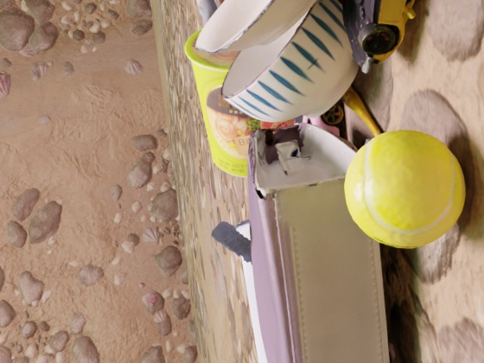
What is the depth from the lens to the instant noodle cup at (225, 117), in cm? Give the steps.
Opposite edges: (199, 31), (235, 176)
Real span parallel to the image plane: about 13.8 cm
Span in the image = sqrt((235 - 199)^2 + (176 - 31)^2) = 149 px
Focal length: about 790 px
Distance = focal length * real span / span in the image = 790 * 13.8 / 149 = 73.2 cm
